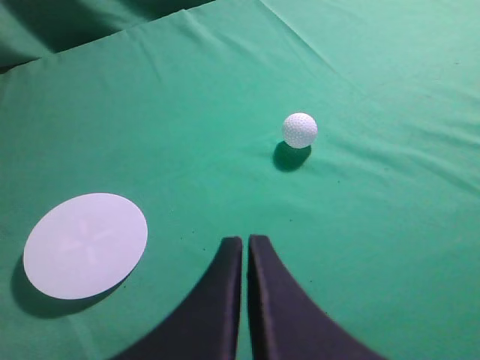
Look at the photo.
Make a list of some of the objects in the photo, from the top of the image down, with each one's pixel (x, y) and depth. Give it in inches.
- white golf ball: [300, 130]; 15.8 in
- white round plate: [87, 244]; 14.7 in

